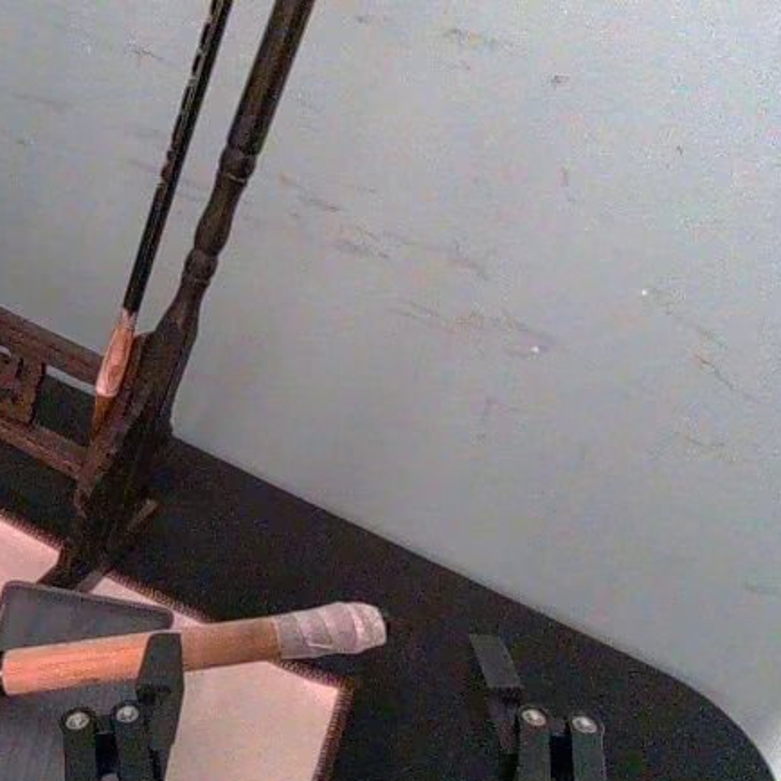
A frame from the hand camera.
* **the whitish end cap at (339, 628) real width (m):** 0.014
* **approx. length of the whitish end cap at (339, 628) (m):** 0.035
